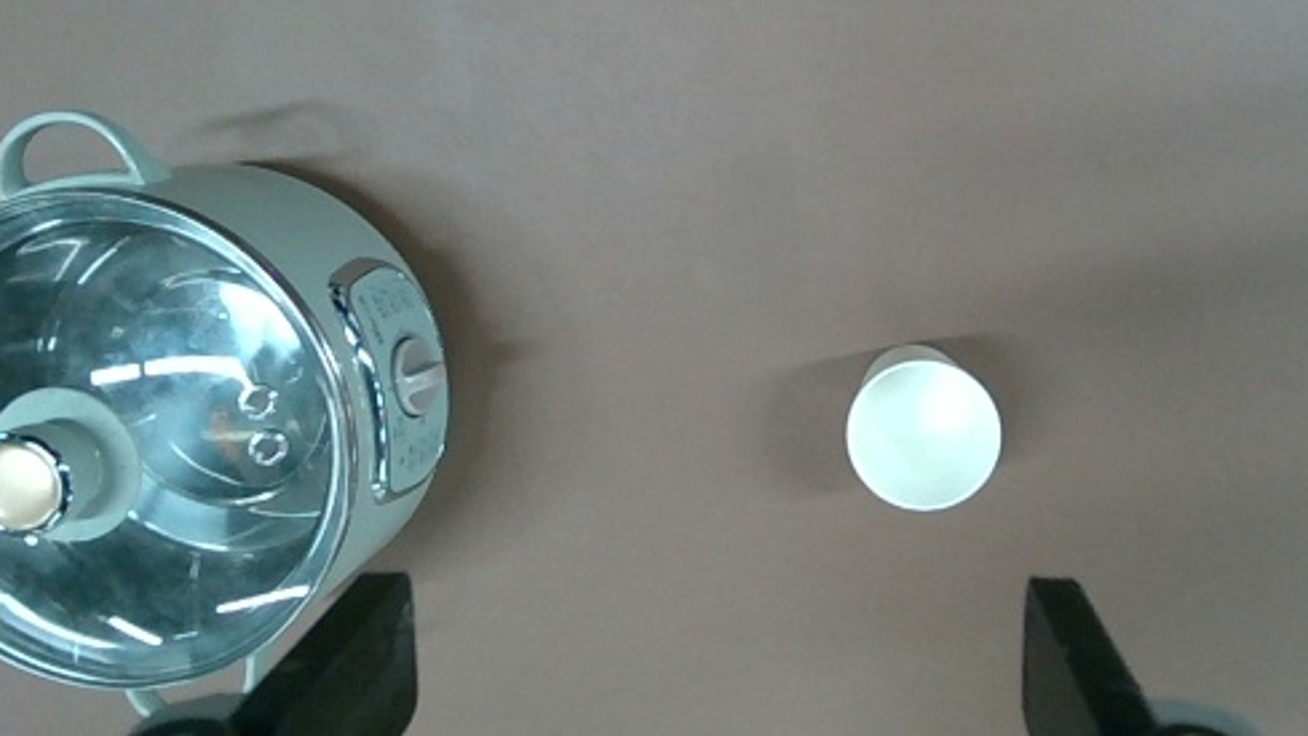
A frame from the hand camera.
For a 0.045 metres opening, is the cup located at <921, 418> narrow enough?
No.

